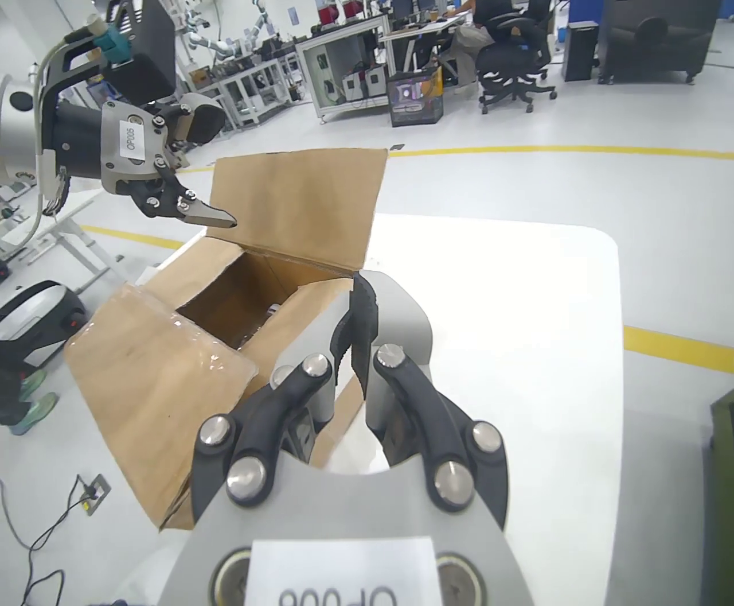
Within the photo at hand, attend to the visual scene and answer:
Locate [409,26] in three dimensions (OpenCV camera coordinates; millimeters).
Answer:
(429, -2429, 2436)

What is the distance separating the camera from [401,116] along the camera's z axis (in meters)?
2.622

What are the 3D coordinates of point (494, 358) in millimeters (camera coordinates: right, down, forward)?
(166, 89, 345)

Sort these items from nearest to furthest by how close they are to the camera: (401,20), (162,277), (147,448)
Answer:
1. (147,448)
2. (162,277)
3. (401,20)

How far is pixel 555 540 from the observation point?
21.8 centimetres

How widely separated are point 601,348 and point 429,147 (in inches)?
88.81

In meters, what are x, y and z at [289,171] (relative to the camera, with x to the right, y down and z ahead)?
(-0.090, -0.142, 0.336)

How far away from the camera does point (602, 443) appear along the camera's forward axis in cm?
25.7

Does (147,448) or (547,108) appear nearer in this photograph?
(147,448)

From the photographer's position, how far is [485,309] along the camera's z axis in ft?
1.306

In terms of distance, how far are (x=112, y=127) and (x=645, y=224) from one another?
180.5 cm

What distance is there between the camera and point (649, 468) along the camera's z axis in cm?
65.5

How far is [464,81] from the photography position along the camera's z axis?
2.875m

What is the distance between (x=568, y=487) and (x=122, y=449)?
39.2 centimetres

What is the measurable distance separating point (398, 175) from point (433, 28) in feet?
4.655

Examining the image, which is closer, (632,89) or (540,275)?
(540,275)

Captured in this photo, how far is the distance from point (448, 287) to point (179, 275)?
1.295 feet

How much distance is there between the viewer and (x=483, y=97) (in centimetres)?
252.3

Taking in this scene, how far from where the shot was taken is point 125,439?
209 mm

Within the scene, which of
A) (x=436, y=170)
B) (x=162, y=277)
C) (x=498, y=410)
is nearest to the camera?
(x=498, y=410)

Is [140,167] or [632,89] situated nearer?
[140,167]

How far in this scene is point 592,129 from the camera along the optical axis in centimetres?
183.2

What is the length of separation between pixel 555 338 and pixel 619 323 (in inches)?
3.27
